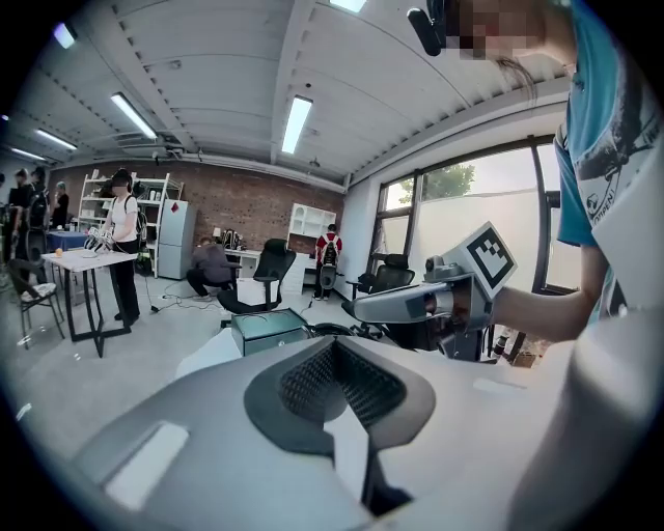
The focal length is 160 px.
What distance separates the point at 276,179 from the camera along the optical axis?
315.7 centimetres

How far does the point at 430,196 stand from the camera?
205.1cm

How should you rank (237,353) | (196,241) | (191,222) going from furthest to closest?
1. (196,241)
2. (191,222)
3. (237,353)

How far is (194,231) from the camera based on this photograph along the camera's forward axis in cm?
263.1

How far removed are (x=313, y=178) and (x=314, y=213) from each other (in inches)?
30.02

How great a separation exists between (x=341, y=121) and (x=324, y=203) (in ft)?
6.546

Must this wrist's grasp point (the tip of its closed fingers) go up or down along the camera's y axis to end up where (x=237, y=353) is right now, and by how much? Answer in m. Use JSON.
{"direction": "down", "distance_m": 0.227}

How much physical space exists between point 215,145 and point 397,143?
3.520 meters

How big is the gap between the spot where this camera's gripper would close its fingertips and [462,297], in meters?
0.122

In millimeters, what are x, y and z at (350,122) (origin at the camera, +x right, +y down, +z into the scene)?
(227, -1962, 1771)

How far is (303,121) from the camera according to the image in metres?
1.477

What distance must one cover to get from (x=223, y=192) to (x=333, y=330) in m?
3.767

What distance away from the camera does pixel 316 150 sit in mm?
2598

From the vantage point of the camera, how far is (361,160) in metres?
2.727

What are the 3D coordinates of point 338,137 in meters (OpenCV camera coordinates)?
(0.076, -2.013, 2.138)

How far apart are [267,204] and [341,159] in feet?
6.054

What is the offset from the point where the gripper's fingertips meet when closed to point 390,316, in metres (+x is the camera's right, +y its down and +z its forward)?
(0.054, 0.007, 0.050)

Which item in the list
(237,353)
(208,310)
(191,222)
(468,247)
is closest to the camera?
(468,247)

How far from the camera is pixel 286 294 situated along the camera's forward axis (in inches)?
116.29

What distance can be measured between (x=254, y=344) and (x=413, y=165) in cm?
286.5

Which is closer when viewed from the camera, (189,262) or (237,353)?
(237,353)

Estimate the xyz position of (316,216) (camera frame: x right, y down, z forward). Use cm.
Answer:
(-38.9, -104.3, 348.0)

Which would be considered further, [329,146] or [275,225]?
[275,225]

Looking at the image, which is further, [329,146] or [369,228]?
[369,228]

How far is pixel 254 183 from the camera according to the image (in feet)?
9.811

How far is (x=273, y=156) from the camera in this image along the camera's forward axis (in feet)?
8.604

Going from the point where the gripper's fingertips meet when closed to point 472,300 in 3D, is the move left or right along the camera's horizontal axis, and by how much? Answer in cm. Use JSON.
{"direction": "right", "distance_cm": 12.0}
